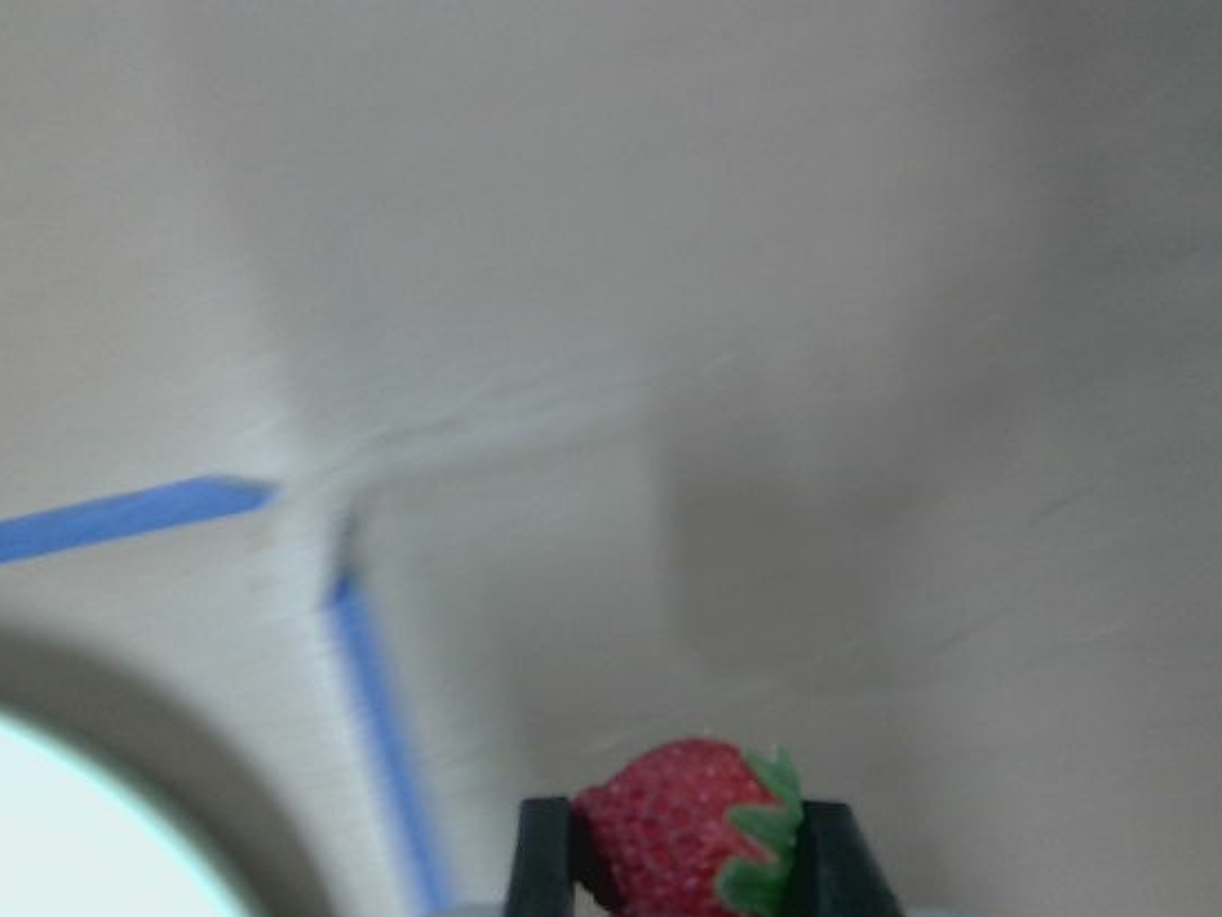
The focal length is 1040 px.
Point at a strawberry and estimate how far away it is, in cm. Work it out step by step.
Location: (691, 829)
Edge pixels: (594, 853), (793, 853)
Size in pixels = 793 - 594 = 199 px
True size ~ 2.9 cm
Depth = focal length * true size / size in pixels = 1040 * 2.9 / 199 = 15.2 cm
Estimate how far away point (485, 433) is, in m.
0.218
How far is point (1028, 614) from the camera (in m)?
0.219
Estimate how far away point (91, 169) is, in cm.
21.0
